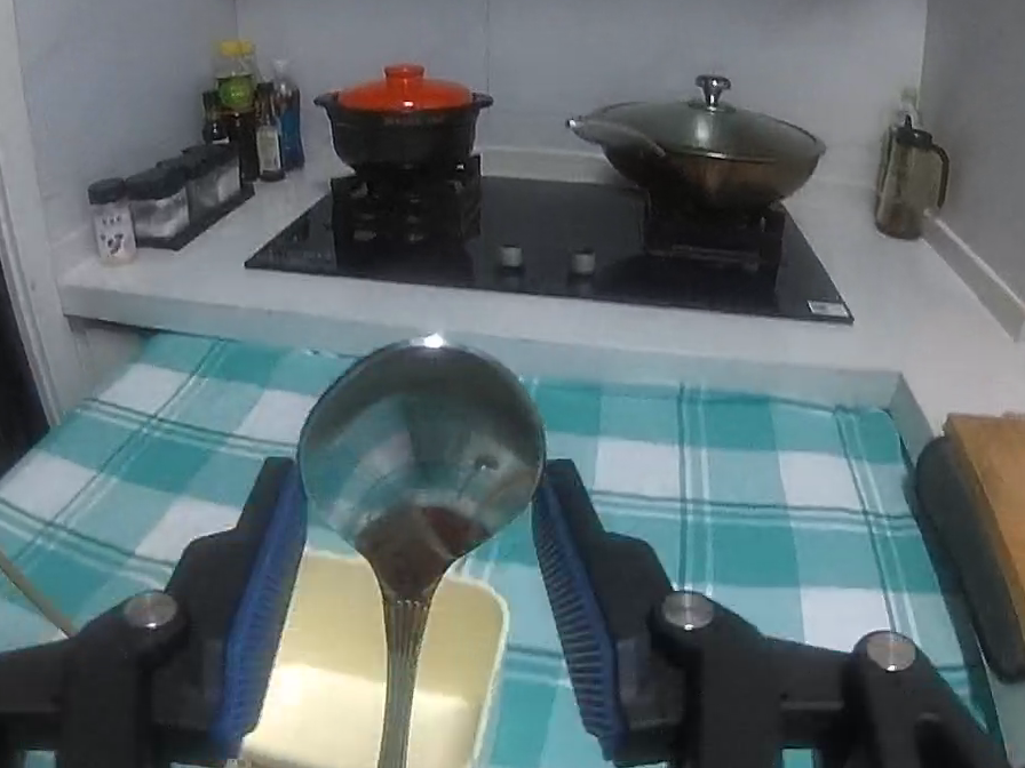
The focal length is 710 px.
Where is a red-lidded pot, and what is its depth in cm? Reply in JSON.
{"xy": [405, 119], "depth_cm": 88.5}
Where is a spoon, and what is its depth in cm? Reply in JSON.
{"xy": [418, 455], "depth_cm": 10.6}
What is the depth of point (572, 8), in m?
1.079
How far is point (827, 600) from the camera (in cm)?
42.6
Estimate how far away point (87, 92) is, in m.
0.862
